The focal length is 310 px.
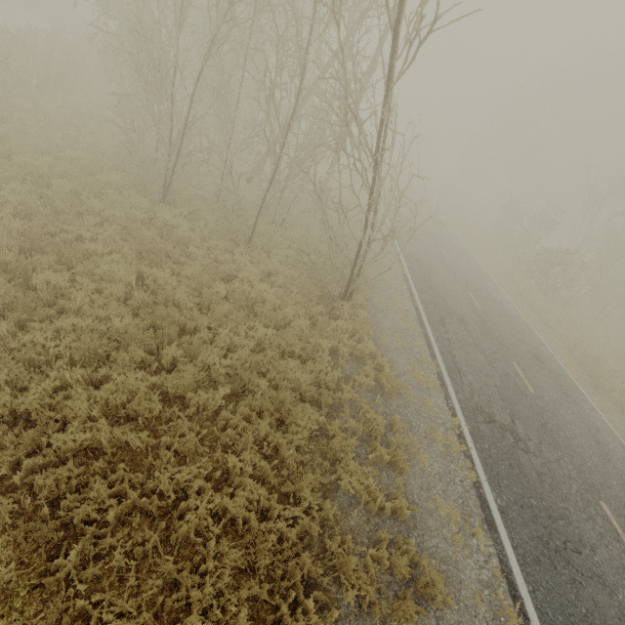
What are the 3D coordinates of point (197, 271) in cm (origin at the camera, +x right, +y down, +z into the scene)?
(-309, -109, 841)

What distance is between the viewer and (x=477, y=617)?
16.9 feet

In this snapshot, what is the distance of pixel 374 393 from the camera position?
8.18 meters

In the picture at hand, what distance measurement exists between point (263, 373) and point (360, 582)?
4279mm

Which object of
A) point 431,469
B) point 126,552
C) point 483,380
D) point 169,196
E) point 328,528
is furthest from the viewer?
point 169,196

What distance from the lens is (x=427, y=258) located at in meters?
17.6

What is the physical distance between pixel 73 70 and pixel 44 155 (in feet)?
32.3

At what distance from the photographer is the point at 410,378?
9.20 metres

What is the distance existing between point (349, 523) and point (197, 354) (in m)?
4.40

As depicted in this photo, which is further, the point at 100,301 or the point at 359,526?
the point at 100,301

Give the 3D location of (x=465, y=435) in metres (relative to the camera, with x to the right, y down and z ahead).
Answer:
(3.95, 3.17, 8.09)

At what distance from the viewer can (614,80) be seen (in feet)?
106

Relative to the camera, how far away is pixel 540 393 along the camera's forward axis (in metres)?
11.0

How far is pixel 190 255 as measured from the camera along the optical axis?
9625 millimetres

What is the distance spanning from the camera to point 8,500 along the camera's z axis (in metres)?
3.88

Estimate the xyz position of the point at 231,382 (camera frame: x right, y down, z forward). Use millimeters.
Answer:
(-1720, 1491, 6672)

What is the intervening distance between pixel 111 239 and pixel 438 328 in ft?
36.6

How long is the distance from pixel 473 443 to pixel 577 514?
2.64m

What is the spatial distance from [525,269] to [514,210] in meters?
8.56

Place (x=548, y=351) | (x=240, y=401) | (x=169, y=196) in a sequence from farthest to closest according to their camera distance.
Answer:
(x=548, y=351)
(x=169, y=196)
(x=240, y=401)

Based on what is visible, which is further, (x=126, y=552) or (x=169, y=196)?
(x=169, y=196)

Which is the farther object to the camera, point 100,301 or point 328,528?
point 100,301
